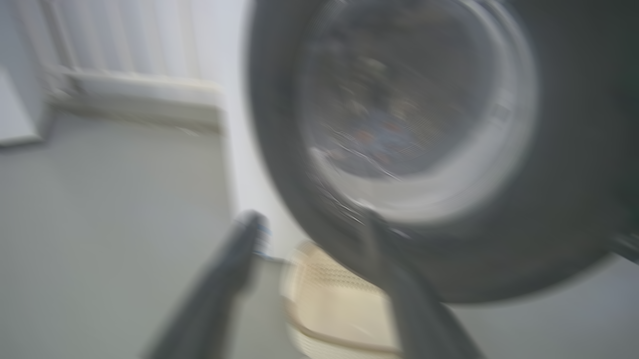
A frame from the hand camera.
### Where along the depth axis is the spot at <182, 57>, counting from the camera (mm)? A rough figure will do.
1058 millimetres

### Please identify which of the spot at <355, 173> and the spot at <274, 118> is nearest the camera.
The spot at <274, 118>

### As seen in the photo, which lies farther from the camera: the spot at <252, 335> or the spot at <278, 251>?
The spot at <278, 251>

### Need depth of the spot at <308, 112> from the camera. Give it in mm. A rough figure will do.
435 millimetres

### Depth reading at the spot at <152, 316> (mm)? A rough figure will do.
494 millimetres

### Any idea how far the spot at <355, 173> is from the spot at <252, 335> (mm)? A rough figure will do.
384 millimetres

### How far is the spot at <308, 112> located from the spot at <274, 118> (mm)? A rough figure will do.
64 millimetres

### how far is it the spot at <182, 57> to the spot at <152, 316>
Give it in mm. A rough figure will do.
1026 millimetres

